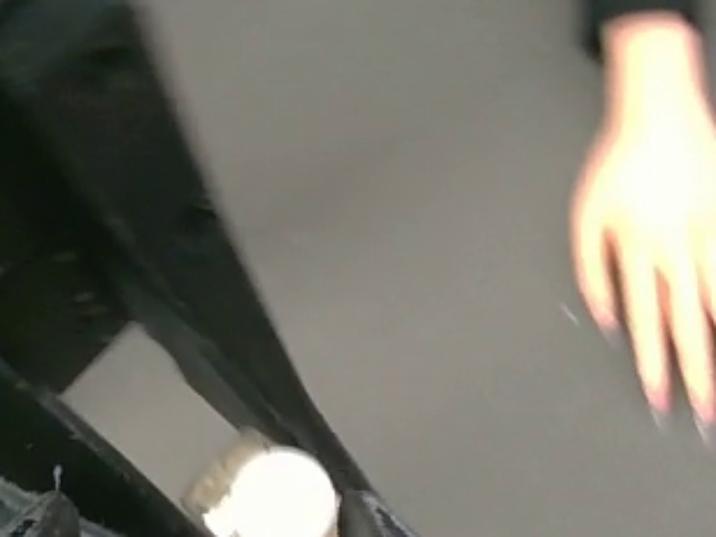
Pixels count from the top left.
- depth of the cap seen at column 277, row 498: 154 mm
- measured depth of point column 203, row 431: 528 mm
- point column 177, row 152 z distance from camera: 140 mm
- point column 119, row 310 depth from viewpoint: 193 mm
- farther target (point column 633, row 526, point column 568, row 184): Point column 568, row 184
- point column 500, row 256 camera range: 559 mm
- point-to-point distance point column 649, row 196–the cap seen at column 277, row 498: 413 mm
